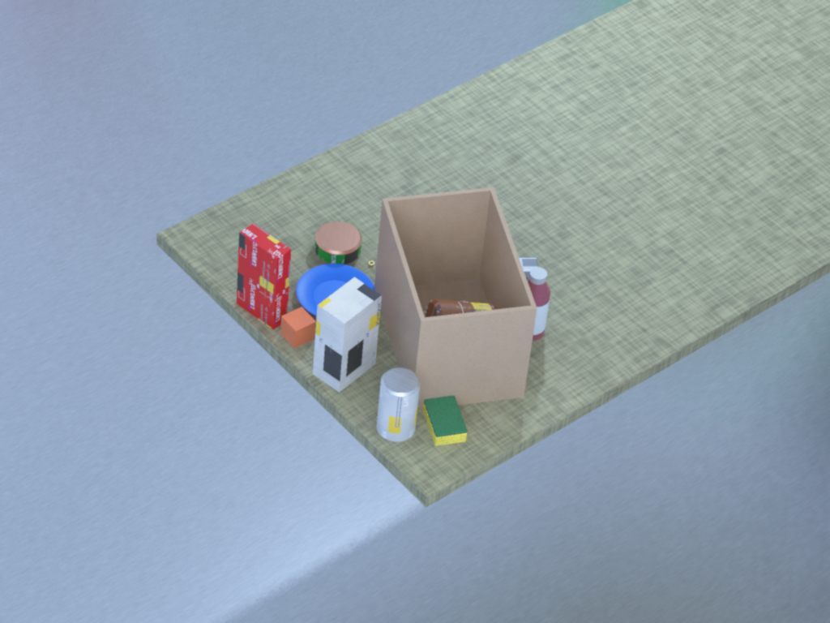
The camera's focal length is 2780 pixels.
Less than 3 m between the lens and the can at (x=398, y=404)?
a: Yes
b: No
b
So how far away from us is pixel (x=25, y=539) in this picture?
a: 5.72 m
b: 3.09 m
a
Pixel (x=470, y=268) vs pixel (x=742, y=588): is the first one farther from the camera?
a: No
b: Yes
a
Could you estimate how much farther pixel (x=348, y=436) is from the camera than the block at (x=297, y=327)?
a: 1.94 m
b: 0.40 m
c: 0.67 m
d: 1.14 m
d
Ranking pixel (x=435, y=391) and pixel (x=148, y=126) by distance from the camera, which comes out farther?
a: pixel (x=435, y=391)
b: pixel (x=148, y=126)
b
